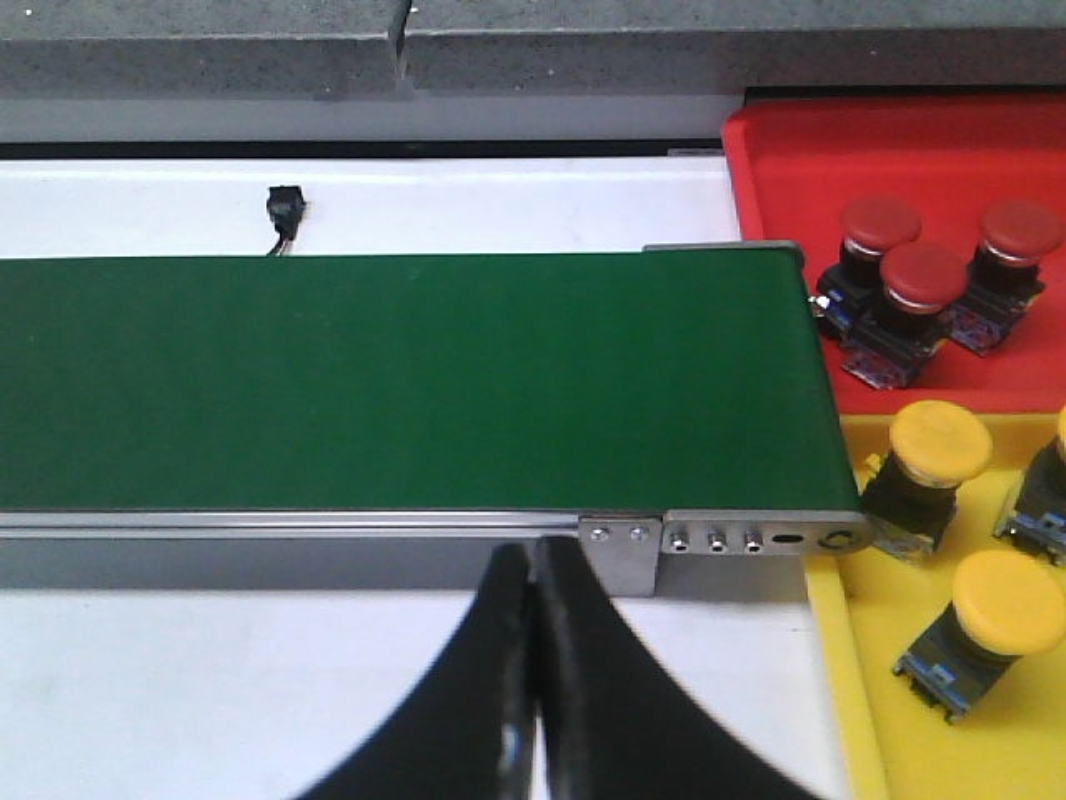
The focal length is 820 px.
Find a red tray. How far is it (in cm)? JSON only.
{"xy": [945, 154], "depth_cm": 54.4}
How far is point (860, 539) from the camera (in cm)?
32.1
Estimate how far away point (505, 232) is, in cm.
53.0
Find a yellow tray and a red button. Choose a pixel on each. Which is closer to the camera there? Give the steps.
Yellow tray: pixel (875, 600), depth ≈ 36.4 cm
Red button: pixel (878, 224), depth ≈ 40.2 cm
Comparison: 36.4 < 40.2
Closer: yellow tray
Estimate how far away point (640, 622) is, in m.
0.367
